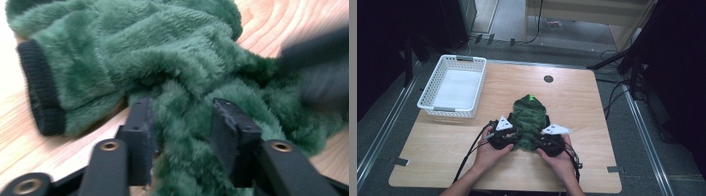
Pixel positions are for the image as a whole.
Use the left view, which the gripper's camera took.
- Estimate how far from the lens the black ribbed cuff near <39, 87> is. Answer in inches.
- ~4.2 inches
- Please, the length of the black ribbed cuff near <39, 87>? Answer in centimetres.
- ~5.3 centimetres
